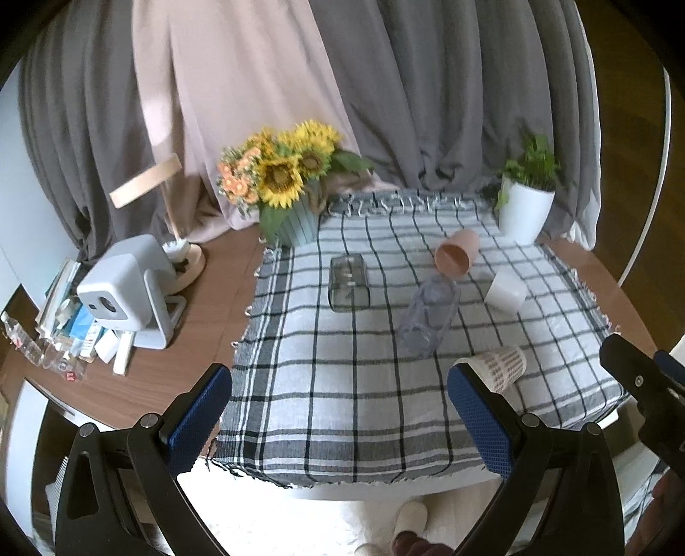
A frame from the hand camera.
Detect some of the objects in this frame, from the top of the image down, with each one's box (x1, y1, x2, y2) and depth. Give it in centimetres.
sunflower bouquet: [217, 120, 373, 241], 41.8 cm
potted green plant: [496, 134, 560, 245], 43.7 cm
wooden desk lamp: [110, 153, 206, 295], 57.4 cm
checkered tablecloth: [215, 192, 624, 486], 33.7 cm
pink cup: [435, 229, 480, 278], 47.2 cm
white projector: [77, 235, 186, 349], 31.4 cm
white cup: [485, 269, 528, 315], 36.2 cm
clear plastic bottle: [398, 275, 460, 359], 39.0 cm
white cup: [454, 346, 527, 394], 26.3 cm

